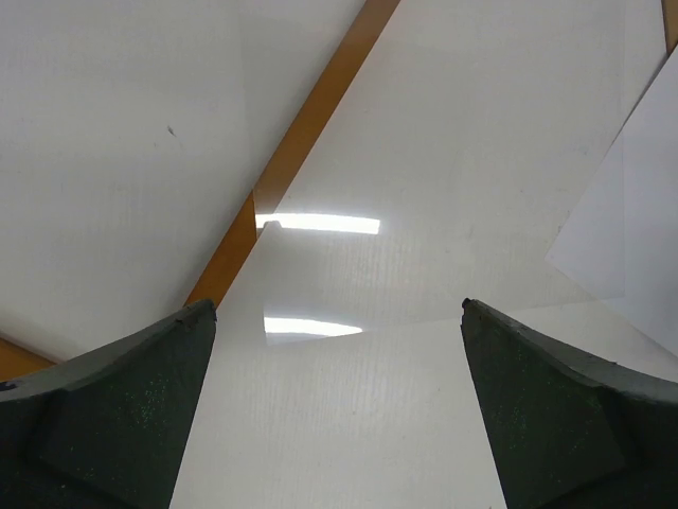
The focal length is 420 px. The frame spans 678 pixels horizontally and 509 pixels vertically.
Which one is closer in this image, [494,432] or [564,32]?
[494,432]

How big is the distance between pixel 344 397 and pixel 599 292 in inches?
8.85

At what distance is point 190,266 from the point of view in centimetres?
28.1

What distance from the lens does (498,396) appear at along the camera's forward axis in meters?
0.12

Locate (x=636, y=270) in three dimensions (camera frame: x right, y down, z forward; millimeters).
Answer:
(246, 8, 344)

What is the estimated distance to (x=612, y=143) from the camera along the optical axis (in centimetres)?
33.4

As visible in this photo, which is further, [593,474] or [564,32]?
[564,32]

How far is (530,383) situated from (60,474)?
9.5cm

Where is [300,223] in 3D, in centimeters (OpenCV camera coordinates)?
(-3.0, -2.7, 29.3)

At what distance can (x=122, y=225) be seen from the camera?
272 mm

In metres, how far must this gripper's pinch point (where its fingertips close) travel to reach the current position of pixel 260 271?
0.15

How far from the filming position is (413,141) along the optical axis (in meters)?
0.30

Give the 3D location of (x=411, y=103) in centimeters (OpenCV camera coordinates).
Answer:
(5.1, -11.5, 30.4)

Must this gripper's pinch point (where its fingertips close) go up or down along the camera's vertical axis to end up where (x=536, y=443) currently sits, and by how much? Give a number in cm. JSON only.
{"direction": "down", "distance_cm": 2.4}

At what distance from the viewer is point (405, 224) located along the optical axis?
0.31 metres

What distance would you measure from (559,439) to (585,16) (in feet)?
1.19

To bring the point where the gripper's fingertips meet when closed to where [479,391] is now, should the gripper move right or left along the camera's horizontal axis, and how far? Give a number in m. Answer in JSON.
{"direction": "right", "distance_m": 0.045}

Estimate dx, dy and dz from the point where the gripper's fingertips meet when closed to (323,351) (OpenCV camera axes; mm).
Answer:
(-12, 48, 152)

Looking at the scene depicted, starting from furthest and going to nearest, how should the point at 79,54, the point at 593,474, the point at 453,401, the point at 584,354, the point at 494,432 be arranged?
the point at 453,401
the point at 79,54
the point at 494,432
the point at 584,354
the point at 593,474

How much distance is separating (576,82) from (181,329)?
0.35 metres

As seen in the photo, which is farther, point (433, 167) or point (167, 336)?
point (433, 167)

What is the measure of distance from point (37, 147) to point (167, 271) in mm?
111

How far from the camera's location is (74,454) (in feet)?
0.24

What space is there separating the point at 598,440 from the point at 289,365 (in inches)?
9.64

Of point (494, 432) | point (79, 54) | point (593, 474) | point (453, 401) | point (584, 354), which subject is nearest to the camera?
point (593, 474)

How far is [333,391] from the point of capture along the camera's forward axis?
304mm

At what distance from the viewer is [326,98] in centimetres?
28.5
